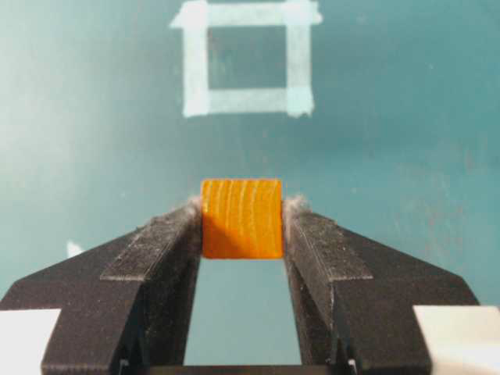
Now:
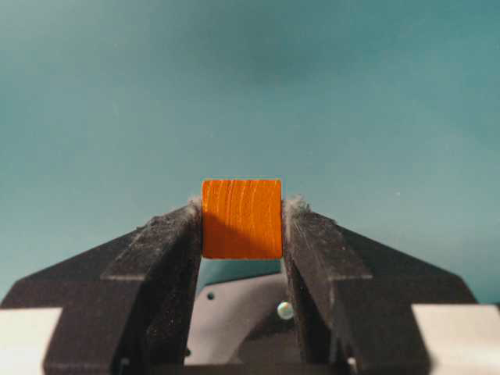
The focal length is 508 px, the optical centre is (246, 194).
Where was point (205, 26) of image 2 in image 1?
out of view
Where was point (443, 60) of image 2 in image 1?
out of view
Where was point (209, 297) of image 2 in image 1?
out of view
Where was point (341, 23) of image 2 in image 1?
out of view
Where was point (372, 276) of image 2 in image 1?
on the gripper
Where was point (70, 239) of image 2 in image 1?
out of view
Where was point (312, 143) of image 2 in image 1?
out of view
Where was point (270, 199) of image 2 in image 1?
moved
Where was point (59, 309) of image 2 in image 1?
on the gripper
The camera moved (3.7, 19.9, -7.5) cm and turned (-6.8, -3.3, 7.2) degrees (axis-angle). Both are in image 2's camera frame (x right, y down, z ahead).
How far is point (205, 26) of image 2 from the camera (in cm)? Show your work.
Match in image 1: out of view, so can't triangulate
Depth ≈ 33.3 cm
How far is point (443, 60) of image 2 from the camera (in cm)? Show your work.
Match in image 1: out of view, so can't triangulate
Depth ≈ 32.5 cm
